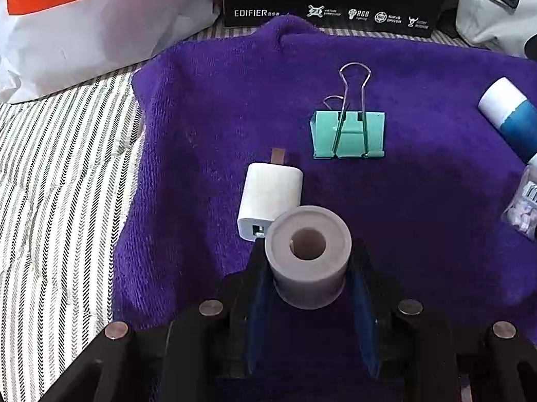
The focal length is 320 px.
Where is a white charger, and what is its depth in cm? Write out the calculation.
Position in the image: (272, 192)
Edges: (243, 190), (300, 202)
Apparent span = √((300 - 243)² + (202 - 190)²) = 58 px
Physical span ≈ 2.5 cm
Depth = focal length × physical span / apparent span = 320 × 2.5 / 58 = 13.8 cm
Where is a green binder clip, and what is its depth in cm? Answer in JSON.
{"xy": [343, 134], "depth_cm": 17.6}
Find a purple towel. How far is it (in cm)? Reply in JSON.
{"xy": [426, 206], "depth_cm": 17.1}
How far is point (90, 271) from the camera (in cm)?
12.9
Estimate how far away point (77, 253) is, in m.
0.13
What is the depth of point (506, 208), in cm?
17.4
